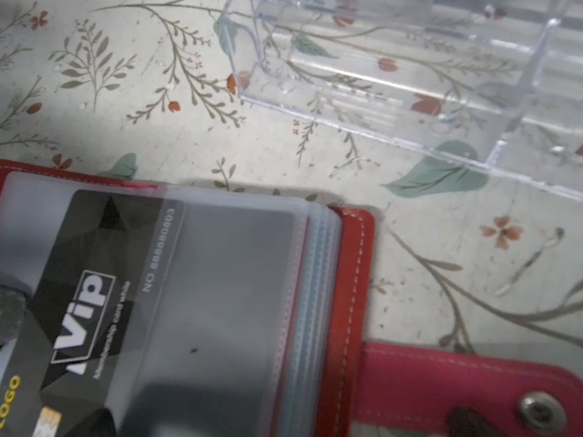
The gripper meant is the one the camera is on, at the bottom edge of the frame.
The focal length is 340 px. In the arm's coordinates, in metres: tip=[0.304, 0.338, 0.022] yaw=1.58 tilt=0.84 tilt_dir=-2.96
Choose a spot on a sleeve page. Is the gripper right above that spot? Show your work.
Sleeve page: at (216, 333)
Where the gripper would land: (291, 431)
Gap right in the image ≈ -0.021 m
Gap up in the image ≈ 0.024 m
Image right, in the arm's axes = (cos(yaw), sin(yaw)) = (cos(1.58), sin(1.58)) = (-0.009, 1.000)
Image up, in the arm's axes = (-sin(yaw), cos(yaw)) = (-1.000, -0.009)
Move = gap right * image right + gap up * image up = -0.021 * (-0.009, 1.000) + 0.024 * (-1.000, -0.009) = (-0.024, -0.021) m
New position = tip + move = (0.304, 0.338) + (-0.024, -0.021) = (0.280, 0.317) m
Distance to move = sqrt((-0.024)^2 + (-0.021)^2) = 0.032 m
Lined up (within 0.02 m)? 0.032 >= 0.02, so no
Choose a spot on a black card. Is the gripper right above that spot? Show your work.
Black card: at (90, 317)
Where the gripper would land: (291, 431)
Gap right in the image ≈ -0.065 m
Gap up in the image ≈ 0.030 m
Image right, in the arm's axes = (cos(yaw), sin(yaw)) = (cos(1.58), sin(1.58)) = (-0.009, 1.000)
Image up, in the arm's axes = (-sin(yaw), cos(yaw)) = (-1.000, -0.009)
Move = gap right * image right + gap up * image up = -0.065 * (-0.009, 1.000) + 0.030 * (-1.000, -0.009) = (-0.029, -0.065) m
New position = tip + move = (0.304, 0.338) + (-0.029, -0.065) = (0.275, 0.273) m
Distance to move = sqrt((-0.029)^2 + (-0.065)^2) = 0.071 m
Lined up (within 0.02 m)? 0.071 >= 0.02, so no
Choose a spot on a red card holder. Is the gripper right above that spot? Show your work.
Red card holder: at (354, 295)
Where the gripper would land: (291, 431)
Gap right in the image ≈ 0.019 m
Gap up in the image ≈ 0.037 m
Image right, in the arm's axes = (cos(yaw), sin(yaw)) = (cos(1.58), sin(1.58)) = (-0.009, 1.000)
Image up, in the arm's axes = (-sin(yaw), cos(yaw)) = (-1.000, -0.009)
Move = gap right * image right + gap up * image up = 0.019 * (-0.009, 1.000) + 0.037 * (-1.000, -0.009) = (-0.037, 0.019) m
New position = tip + move = (0.304, 0.338) + (-0.037, 0.019) = (0.267, 0.357) m
Distance to move = sqrt((-0.037)^2 + 0.019^2) = 0.042 m
Lined up (within 0.02 m)? 0.042 >= 0.02, so no
